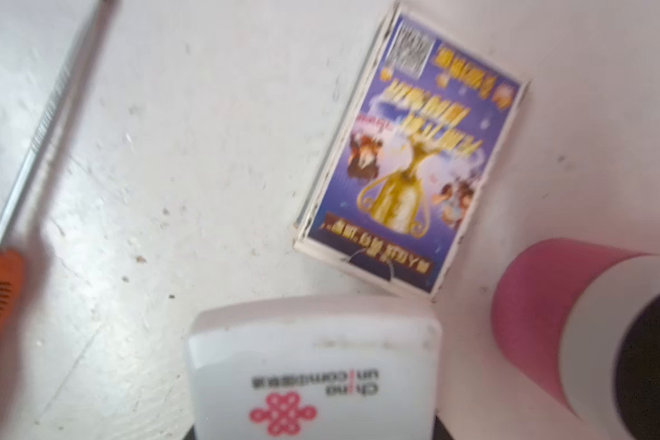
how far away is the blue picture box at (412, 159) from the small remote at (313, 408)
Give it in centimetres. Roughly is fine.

9 cm

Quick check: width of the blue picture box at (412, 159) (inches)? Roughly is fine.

2 in

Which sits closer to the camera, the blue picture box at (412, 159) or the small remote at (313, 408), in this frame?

the small remote

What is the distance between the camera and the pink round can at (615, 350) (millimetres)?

111 mm

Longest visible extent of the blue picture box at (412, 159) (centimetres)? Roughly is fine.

9 cm

